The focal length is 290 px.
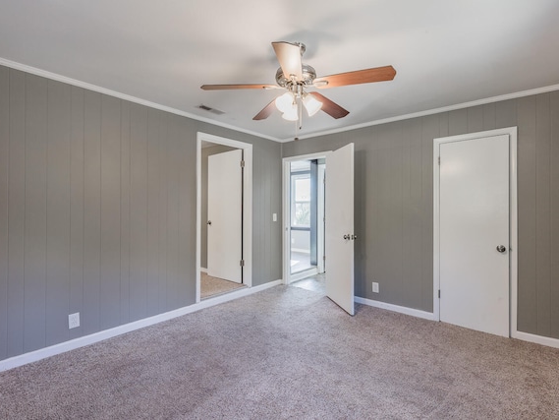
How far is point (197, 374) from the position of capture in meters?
2.30

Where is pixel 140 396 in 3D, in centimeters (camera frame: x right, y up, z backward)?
(-97, -131, -202)

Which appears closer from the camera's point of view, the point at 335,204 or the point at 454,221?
the point at 454,221

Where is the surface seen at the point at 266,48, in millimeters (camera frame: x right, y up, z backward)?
(-94, 1165, -2099)

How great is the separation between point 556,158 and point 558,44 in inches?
45.9

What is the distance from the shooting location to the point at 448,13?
68.6 inches

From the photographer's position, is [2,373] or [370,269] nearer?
[2,373]

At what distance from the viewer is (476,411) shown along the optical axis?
1902 millimetres

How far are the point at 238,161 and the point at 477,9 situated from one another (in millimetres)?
3364

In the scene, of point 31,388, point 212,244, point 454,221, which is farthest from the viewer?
point 212,244

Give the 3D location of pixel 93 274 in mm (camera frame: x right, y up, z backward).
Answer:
(-1799, -627, -2788)

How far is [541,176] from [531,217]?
406 mm

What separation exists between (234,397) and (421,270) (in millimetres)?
2586

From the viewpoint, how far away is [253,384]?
2.17 metres

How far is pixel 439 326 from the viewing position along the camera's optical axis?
326 cm

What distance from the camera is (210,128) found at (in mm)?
3852

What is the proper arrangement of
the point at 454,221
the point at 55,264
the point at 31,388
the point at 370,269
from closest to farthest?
the point at 31,388 → the point at 55,264 → the point at 454,221 → the point at 370,269

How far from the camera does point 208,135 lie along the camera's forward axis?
382 centimetres

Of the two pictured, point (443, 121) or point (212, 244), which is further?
point (212, 244)

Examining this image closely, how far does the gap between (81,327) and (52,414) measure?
985 millimetres

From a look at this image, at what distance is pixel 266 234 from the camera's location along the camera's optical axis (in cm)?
469

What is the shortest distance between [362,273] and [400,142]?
5.94ft

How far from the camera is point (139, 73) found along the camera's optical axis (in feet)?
8.25
